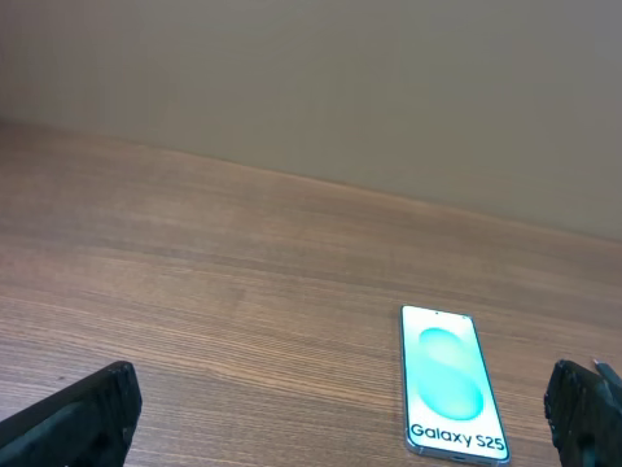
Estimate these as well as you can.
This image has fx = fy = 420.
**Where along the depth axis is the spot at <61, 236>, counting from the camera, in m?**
The spot at <61, 236> sits about 0.423 m away.

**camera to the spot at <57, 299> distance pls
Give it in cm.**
35.0 cm from the camera.

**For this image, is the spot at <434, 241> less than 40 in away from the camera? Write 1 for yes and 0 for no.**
1

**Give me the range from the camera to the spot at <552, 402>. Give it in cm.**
I'd estimate 8.9 cm.

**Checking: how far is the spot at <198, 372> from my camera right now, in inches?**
It's roughly 12.0 in from the lens.

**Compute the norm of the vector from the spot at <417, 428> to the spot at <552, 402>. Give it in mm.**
Close to 211 mm.

